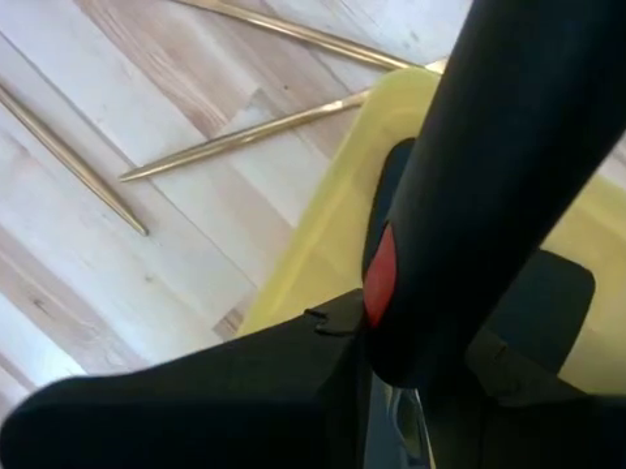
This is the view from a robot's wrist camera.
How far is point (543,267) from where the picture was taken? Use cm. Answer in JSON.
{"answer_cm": 23.2}
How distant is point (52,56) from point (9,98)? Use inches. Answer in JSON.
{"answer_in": 1.5}
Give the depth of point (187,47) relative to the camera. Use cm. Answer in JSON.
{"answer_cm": 24.9}
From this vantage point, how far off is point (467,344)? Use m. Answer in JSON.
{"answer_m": 0.070}
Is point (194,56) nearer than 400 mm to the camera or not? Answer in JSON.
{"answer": true}
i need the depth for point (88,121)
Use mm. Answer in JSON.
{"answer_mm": 267}
